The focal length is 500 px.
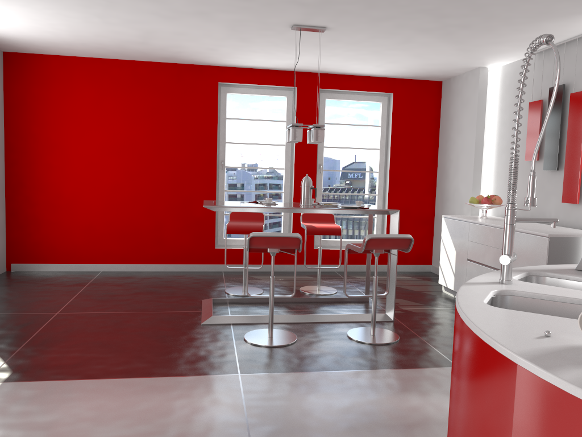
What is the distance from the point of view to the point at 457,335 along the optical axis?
1.58 m

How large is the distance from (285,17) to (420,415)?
3.25 metres

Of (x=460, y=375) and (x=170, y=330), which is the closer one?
(x=460, y=375)

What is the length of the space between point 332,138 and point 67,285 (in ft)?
12.1

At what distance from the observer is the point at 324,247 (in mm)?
6875

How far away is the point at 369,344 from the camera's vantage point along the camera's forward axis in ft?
12.7

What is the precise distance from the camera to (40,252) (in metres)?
6.16

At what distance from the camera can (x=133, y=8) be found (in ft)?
13.6

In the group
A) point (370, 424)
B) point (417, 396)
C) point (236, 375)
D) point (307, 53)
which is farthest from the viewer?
point (307, 53)

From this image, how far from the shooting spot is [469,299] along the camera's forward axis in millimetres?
1697

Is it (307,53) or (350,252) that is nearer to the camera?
(350,252)

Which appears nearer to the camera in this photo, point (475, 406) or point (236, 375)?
point (475, 406)

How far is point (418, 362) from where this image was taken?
139 inches

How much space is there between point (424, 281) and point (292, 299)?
6.79 feet

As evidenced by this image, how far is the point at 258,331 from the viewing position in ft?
13.3

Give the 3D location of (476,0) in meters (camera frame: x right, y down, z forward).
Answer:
(1.37, -1.61, 3.72)

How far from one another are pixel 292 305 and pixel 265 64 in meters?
2.97

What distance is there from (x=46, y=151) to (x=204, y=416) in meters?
4.61

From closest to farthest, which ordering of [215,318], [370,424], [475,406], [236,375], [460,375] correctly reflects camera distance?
[475,406]
[460,375]
[370,424]
[236,375]
[215,318]

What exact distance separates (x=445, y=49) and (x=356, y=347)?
3.21 meters

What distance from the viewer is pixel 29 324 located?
13.4 feet

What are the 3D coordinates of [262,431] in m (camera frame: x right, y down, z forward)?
(-0.14, 1.06, 2.51)

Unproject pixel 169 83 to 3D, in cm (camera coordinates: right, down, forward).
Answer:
(-150, -166, 623)
